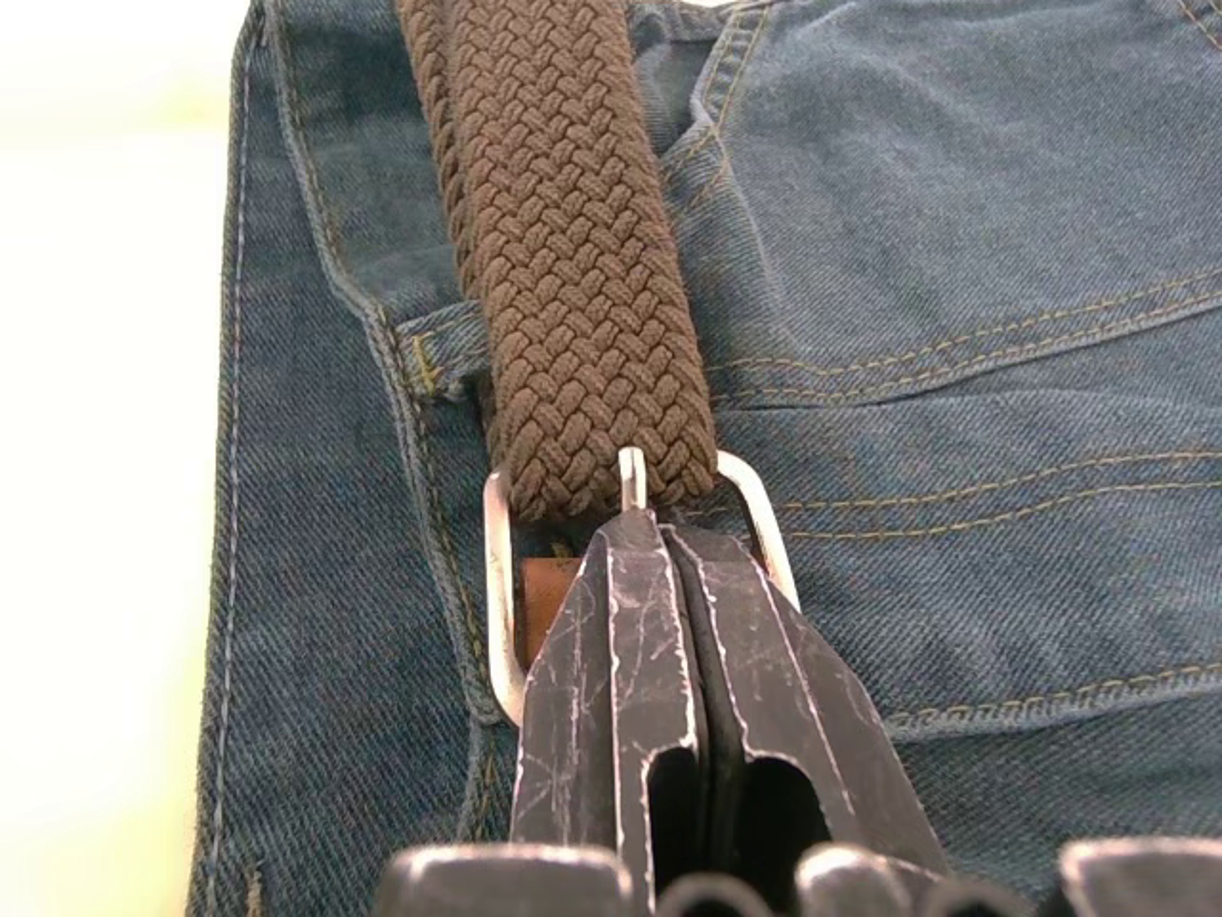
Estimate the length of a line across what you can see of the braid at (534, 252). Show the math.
True span ≈ 3.8 cm
Opposite edges: (458, 268), (669, 224)
Span in pixels = √((669 - 458)² + (268 - 224)²) = 216 px
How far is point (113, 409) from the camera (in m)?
0.142
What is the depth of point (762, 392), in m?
0.139
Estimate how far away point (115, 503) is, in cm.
13.1
